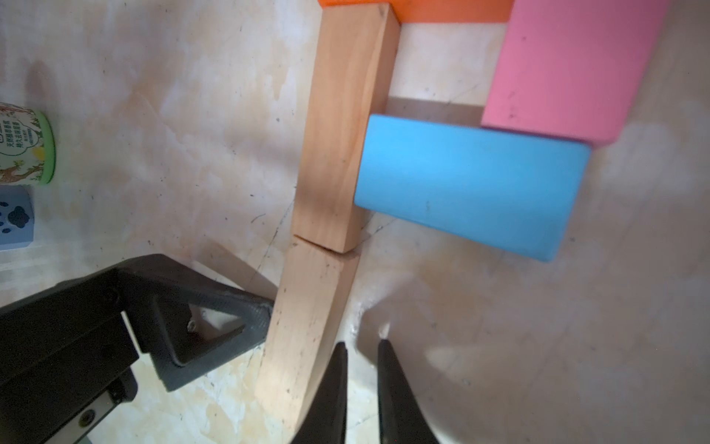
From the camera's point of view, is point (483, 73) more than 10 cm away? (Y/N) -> N.
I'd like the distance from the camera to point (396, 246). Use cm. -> 9.3 cm.
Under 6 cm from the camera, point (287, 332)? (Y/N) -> N.
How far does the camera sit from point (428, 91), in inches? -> 3.3 in.
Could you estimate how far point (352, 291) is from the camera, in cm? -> 10.2 cm.
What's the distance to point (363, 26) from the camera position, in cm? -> 7.8 cm.
